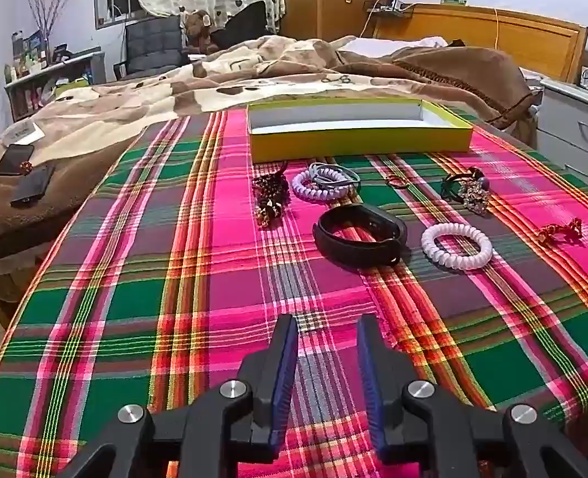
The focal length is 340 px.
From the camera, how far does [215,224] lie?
269 millimetres

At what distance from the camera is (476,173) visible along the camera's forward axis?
310 millimetres

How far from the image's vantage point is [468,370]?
0.485 feet

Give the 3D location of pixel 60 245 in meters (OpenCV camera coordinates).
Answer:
(-0.209, 0.006, 0.250)

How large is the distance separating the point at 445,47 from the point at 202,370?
4.095 ft

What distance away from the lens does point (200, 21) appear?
7.027 feet

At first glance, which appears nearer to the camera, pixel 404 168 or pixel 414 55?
pixel 404 168

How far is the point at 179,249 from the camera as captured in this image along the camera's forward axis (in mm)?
245

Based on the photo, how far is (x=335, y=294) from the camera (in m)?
0.201

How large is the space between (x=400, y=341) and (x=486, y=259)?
0.097m

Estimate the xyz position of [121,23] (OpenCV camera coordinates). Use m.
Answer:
(-1.427, -1.687, 2.058)

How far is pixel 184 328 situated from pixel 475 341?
16.2cm

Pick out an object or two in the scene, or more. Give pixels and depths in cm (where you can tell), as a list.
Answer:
- white spiral bracelet (456,246)
- plaid cloth (168,280): 21.6 cm
- small ring (397,181)
- empty yellow box (359,139): 36.8 cm
- red-gold ornament (560,230): 23.6 cm
- lilac spiral tie (321,185)

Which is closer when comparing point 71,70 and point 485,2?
point 485,2

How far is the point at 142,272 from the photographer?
22.2cm

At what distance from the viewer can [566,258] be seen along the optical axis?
0.685 feet

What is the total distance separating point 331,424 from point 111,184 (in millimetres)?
332
